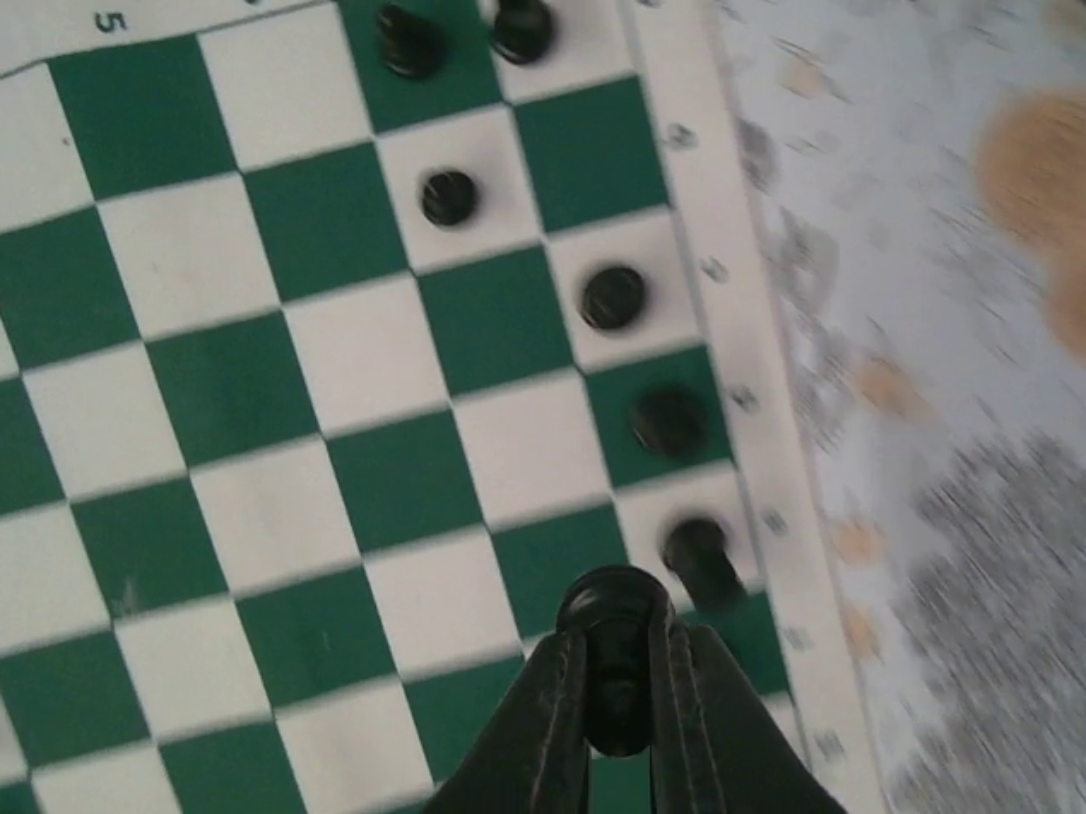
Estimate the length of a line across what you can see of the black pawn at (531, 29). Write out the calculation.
Actual size ≈ 1.6 cm
Endpoints: (491, 29), (554, 29)
Size in pixels = 554 - 491 = 63 px
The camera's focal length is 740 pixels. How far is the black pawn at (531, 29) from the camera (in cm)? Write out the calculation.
Distance from the camera = focal length × actual size / size in pixels = 740 × 1.6 / 63 = 18.8 cm
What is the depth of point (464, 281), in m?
0.202
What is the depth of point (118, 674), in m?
0.209
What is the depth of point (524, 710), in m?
0.070
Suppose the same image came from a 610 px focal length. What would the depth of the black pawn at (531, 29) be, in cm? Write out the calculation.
Distance from the camera = focal length × actual size / size in pixels = 610 × 1.6 / 63 = 15.5 cm
